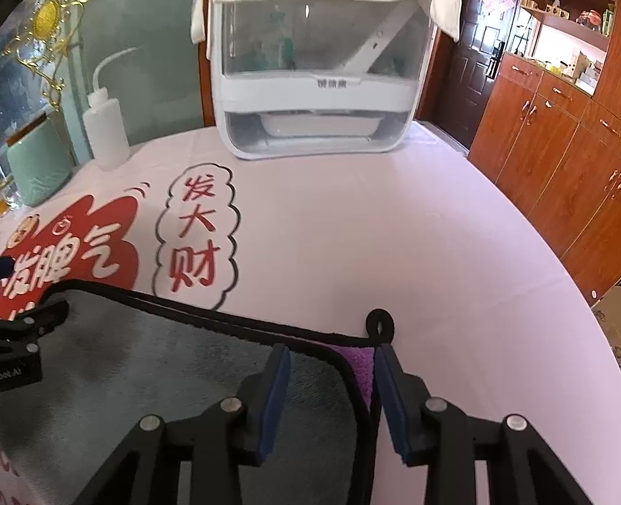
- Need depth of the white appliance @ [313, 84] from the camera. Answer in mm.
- 259 millimetres
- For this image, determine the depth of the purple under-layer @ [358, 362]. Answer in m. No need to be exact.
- 0.16 metres
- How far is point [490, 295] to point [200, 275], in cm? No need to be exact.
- 25 centimetres
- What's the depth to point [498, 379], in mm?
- 157 millimetres
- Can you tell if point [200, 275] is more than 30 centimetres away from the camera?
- No
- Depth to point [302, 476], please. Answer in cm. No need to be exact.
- 11 centimetres
